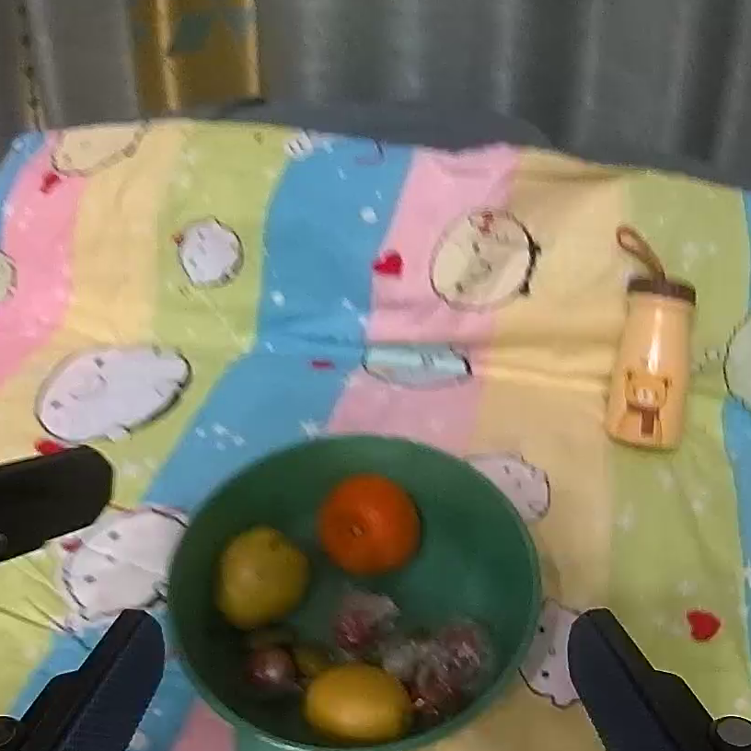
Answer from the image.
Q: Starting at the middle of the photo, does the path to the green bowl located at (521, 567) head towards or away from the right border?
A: towards
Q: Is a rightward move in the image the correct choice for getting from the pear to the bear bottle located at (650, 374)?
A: yes
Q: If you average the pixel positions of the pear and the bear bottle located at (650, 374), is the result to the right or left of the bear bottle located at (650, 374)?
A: left
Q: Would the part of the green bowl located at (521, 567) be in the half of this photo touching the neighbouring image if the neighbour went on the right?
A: yes
